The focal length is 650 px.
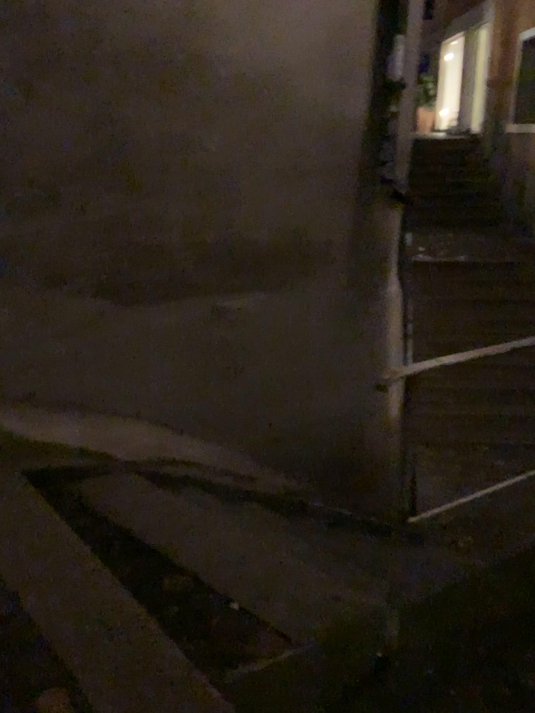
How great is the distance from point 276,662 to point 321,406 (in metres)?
2.08

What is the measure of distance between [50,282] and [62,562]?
1553mm

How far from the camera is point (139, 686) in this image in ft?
5.29

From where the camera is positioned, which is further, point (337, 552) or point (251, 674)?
point (337, 552)

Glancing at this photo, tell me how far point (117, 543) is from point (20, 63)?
6.81ft

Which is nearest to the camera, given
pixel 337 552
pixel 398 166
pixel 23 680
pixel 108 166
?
pixel 23 680

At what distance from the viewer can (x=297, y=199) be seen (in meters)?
3.37

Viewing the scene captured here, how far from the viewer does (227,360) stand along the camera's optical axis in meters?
3.57

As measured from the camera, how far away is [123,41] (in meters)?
2.91

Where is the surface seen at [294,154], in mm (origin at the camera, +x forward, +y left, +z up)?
(3275, -135, 1015)

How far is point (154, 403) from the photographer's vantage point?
354cm

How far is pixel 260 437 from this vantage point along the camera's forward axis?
12.4ft

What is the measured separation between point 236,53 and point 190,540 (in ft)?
7.18

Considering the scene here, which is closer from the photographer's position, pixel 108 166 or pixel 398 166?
pixel 108 166

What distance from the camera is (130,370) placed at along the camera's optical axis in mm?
3450

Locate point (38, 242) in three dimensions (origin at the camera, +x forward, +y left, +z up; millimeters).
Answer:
(3113, 1089, 543)

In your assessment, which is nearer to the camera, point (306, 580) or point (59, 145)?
point (306, 580)

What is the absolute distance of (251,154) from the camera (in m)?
3.22

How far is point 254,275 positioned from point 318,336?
1.71 feet

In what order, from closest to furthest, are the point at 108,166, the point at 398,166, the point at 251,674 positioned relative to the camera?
the point at 251,674 → the point at 108,166 → the point at 398,166

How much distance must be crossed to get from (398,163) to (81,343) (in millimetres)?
1890

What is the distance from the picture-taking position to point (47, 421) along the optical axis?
10.7ft

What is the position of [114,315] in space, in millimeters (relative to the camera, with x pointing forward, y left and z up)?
(3333, 778, 209)
